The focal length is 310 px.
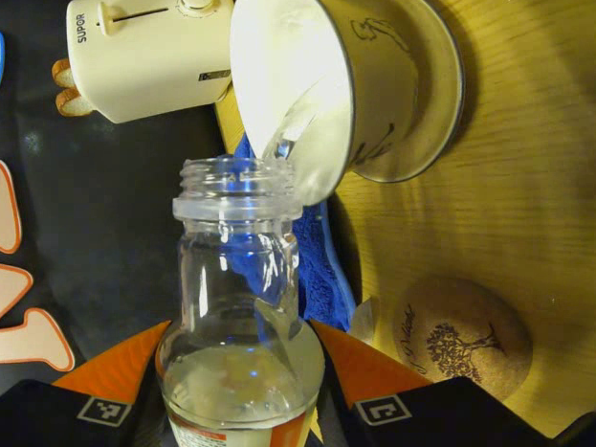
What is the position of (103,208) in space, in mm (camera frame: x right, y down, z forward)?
(-282, -22, 382)

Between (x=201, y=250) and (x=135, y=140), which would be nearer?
(x=201, y=250)

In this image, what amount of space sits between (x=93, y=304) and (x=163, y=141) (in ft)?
1.04

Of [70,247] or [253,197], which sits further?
[70,247]

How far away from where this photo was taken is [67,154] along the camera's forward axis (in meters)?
0.35

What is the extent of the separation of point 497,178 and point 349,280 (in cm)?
15.9

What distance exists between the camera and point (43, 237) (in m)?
0.34

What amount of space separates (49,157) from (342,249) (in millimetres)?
430

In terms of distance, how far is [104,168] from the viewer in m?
0.38

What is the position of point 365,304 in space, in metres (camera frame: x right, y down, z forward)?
(0.054, 0.071, 0.226)

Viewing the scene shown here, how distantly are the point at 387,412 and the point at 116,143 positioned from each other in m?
0.47

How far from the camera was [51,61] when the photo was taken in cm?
30.1

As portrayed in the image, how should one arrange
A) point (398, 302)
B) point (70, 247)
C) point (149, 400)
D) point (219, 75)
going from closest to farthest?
point (149, 400) → point (398, 302) → point (219, 75) → point (70, 247)

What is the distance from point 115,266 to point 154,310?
0.341 ft

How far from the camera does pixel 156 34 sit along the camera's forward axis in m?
0.20

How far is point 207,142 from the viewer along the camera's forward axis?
1.492ft

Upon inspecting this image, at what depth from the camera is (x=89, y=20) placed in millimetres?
163

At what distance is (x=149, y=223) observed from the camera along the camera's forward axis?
420mm

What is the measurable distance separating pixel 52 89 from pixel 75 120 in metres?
0.08

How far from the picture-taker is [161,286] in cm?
43.8

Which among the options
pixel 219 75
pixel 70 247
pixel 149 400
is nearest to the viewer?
pixel 149 400

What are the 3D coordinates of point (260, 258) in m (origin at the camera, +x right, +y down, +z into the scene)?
(-0.011, 0.012, 0.090)

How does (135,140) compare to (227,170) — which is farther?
(135,140)
